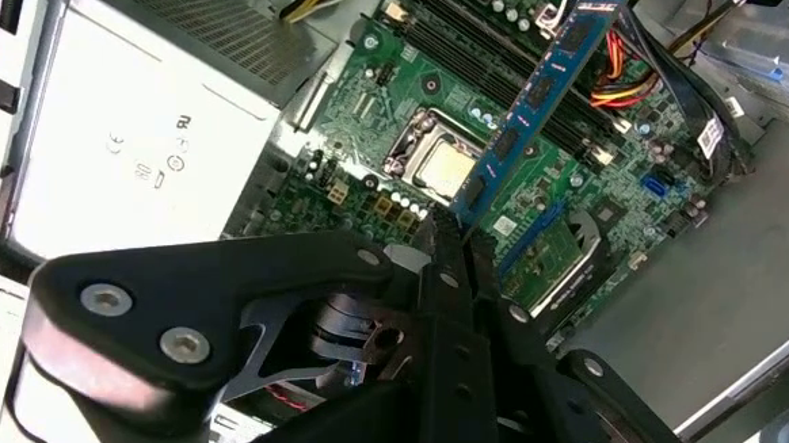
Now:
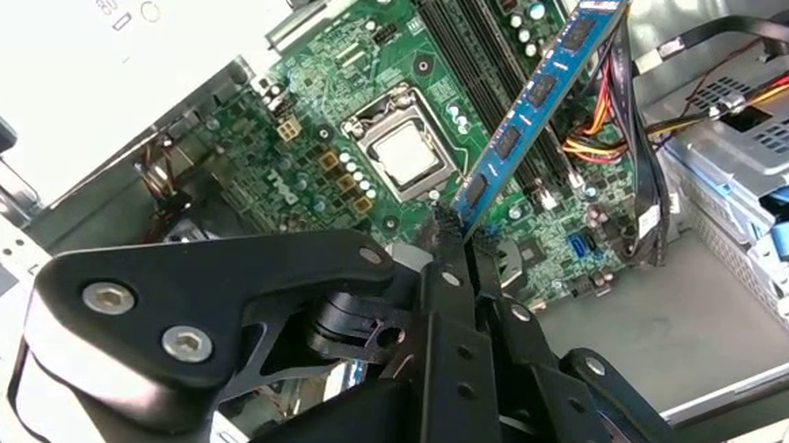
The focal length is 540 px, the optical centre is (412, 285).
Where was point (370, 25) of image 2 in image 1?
[369, 72]
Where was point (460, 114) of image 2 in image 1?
[483, 112]
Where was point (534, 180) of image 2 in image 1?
[582, 142]
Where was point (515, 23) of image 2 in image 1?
[499, 8]
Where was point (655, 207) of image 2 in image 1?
[712, 121]
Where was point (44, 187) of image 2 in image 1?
hidden
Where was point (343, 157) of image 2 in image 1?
[395, 197]
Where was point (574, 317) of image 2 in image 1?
[679, 258]
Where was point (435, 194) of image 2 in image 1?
hidden
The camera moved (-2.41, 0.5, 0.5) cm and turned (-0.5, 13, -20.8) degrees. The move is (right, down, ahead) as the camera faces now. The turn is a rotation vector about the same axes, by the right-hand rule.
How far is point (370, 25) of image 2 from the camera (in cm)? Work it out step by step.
Match in image 1: (369, 72)
Lens distortion: small
Corrected for the turn = (369, 72) rotated by (0.5, -13, 20.8) degrees = (328, 37)
Disparity in x = 328 - 370 = -42 px
Pixels from centre = 328 - 412 = -84 px
Depth = (focal length * move right - pixels from centre * move ahead) / disparity = (540 * (-2.41) - (-84) * 0.5) / (-42) = (-1301.4 - (-42)) / (-42) = -1259.4 / (-42) = 30.0 cm
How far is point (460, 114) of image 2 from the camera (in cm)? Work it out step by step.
Match in image 1: (483, 112)
Lens distortion: small
Corrected for the turn = (483, 112) rotated by (0.5, -13, 20.8) degrees = (420, 124)
Disparity in x = 420 - 460 = -40 px
Pixels from centre = 420 - 412 = 8 px
Depth = (focal length * move right - pixels from centre * move ahead) / disparity = (540 * (-2.41) - 8 * 0.5) / (-40) = (-1301.4 - 4) / (-40) = -1305.4 / (-40) = 32.6 cm
